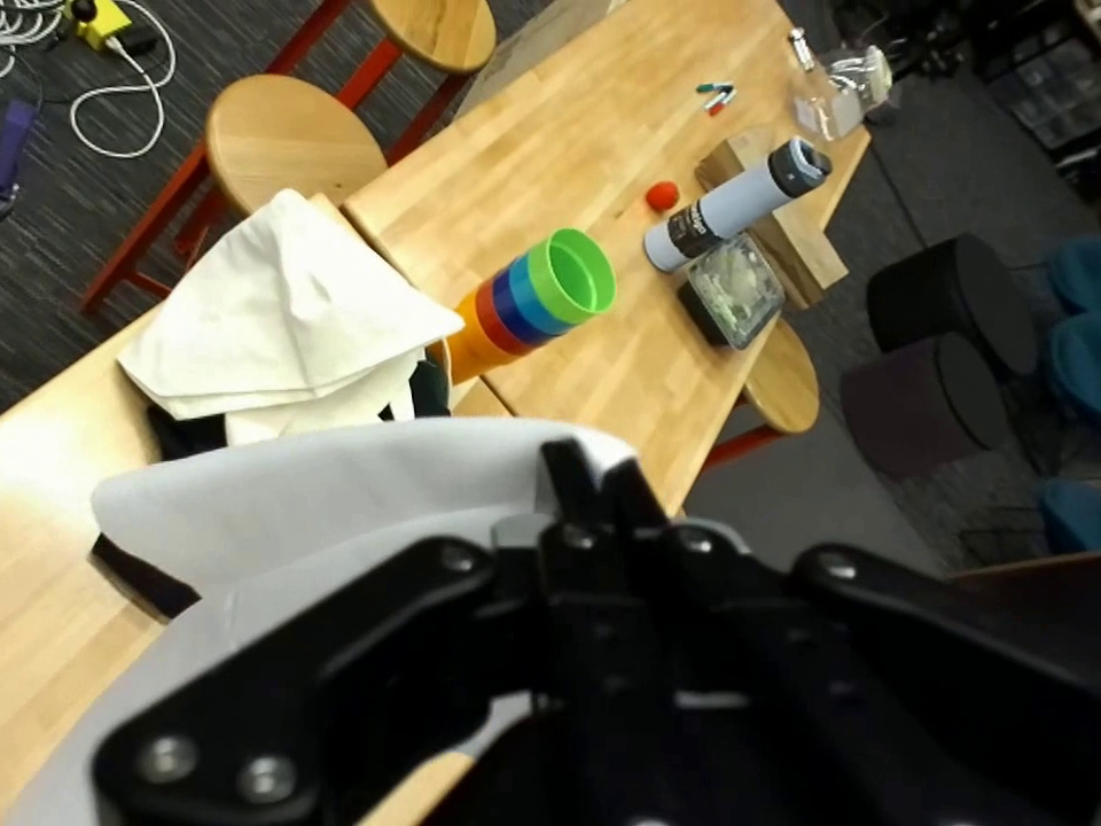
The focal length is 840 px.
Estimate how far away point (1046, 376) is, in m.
4.113
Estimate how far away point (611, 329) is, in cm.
120.8
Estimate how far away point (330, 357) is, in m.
0.657
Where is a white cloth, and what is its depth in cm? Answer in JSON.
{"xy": [288, 334], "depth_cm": 66.6}
